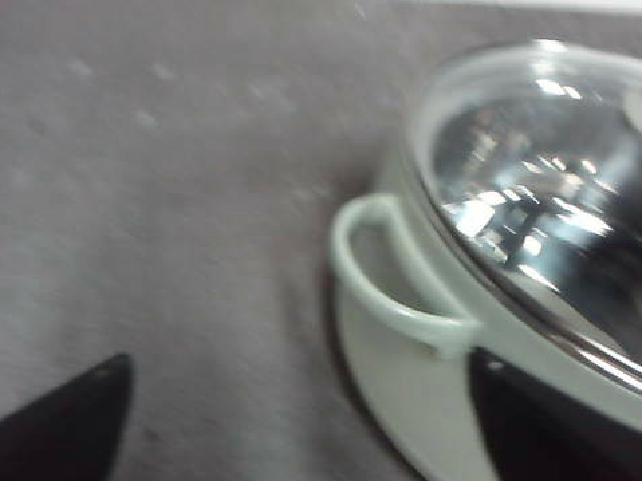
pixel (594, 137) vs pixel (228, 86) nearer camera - Pixel (594, 137)
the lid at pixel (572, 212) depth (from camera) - 390 mm
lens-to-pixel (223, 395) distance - 314 mm
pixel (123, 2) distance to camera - 603 mm
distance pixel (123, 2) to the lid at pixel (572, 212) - 467 mm
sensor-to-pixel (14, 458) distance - 86 mm
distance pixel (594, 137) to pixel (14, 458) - 360 mm
